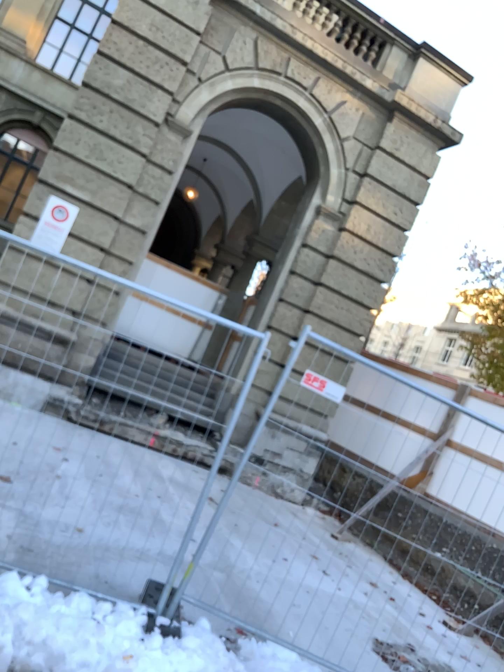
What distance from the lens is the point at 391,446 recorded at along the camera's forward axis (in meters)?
3.55

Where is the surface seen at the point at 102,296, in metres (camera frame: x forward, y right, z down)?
(3.34, -0.88, -0.19)

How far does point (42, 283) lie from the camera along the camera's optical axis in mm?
3303

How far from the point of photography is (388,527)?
353 centimetres

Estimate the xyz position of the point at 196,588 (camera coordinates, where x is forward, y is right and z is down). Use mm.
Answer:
(4195, -403, 1921)

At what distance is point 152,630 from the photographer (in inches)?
129

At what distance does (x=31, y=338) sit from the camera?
331 cm

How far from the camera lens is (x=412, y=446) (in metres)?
3.53

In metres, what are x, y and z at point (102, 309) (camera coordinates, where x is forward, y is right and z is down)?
(3.35, -0.88, -0.11)

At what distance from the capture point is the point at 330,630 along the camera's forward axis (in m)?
3.99

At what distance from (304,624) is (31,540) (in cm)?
207

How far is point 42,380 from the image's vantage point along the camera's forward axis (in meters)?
3.35

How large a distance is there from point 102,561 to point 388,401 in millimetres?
2386

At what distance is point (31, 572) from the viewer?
3789mm
